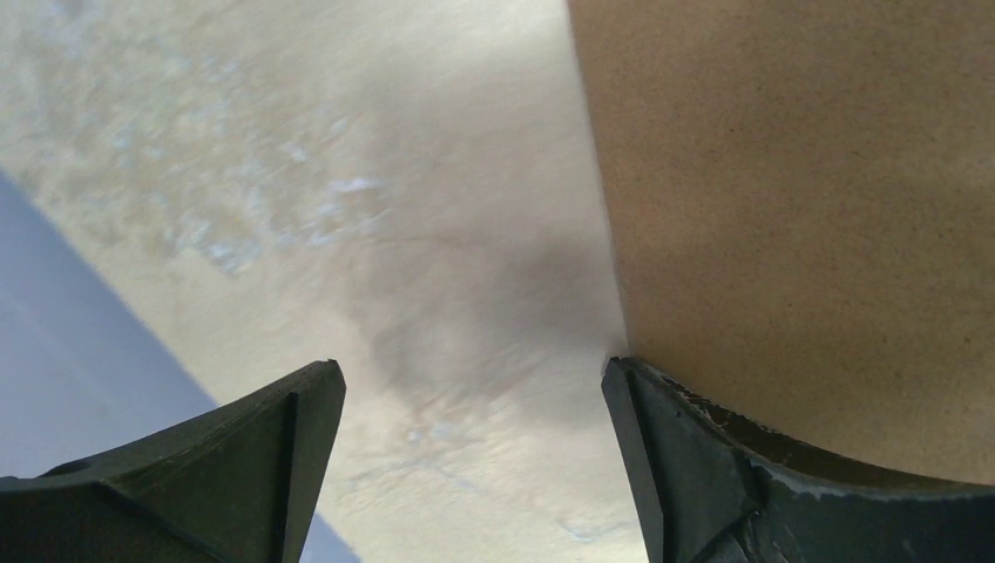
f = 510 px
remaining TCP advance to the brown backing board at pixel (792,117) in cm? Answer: 2.2 cm
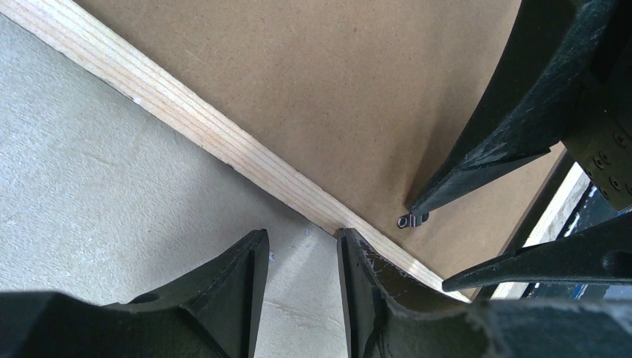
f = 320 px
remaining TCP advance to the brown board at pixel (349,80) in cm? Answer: 5.1 cm
